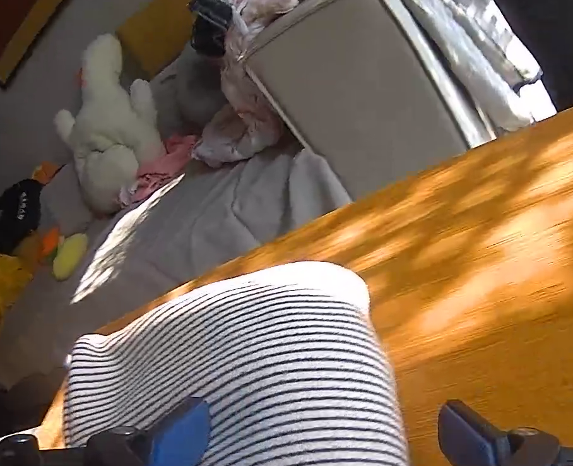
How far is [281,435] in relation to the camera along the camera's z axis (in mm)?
134

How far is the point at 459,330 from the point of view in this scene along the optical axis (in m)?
0.197

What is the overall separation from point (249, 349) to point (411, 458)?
0.076 metres

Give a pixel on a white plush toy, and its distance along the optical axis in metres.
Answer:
[107,121], 1.441 metres

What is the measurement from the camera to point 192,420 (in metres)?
0.123

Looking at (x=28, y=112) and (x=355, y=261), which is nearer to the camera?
(x=355, y=261)

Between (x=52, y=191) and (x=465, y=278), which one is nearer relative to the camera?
(x=465, y=278)

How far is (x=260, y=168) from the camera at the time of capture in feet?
2.789

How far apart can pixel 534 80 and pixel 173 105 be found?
995 millimetres

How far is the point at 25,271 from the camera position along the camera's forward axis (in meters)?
1.854

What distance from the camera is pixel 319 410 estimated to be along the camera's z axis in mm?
140

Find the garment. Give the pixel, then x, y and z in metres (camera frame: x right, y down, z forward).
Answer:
(265, 374), at (-0.007, 0.047, 0.153)

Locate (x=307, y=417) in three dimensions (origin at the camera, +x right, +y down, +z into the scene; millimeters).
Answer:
(6, 57, 138)

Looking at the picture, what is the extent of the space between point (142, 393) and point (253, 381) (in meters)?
0.047

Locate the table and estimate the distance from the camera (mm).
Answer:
(568, 279), 176 mm

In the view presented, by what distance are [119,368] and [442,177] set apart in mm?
229

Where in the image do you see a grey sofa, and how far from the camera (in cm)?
(202, 221), 91.1 cm

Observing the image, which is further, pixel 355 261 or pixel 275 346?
pixel 355 261

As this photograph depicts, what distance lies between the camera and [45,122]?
1.910 meters

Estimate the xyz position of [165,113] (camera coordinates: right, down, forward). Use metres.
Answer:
(-0.373, -0.372, 1.387)

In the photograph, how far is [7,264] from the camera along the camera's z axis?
1.831 m
